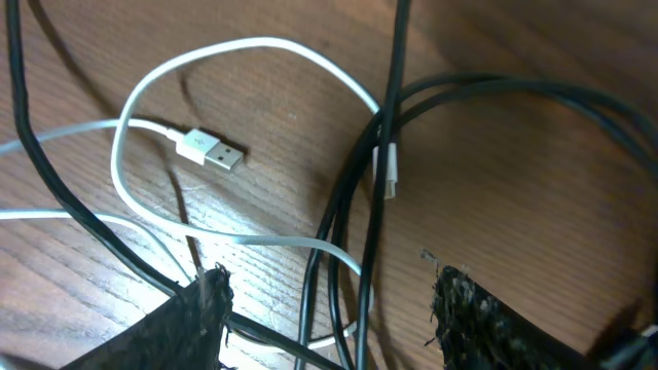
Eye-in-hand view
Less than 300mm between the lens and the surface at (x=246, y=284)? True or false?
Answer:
true
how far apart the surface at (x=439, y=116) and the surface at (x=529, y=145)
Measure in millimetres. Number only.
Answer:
45
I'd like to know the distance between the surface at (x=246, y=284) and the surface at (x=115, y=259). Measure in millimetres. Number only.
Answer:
62
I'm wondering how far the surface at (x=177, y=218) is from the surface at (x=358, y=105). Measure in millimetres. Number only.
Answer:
98
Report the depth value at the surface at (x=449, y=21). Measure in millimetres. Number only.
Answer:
151
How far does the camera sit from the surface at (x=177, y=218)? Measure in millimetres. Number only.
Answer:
153
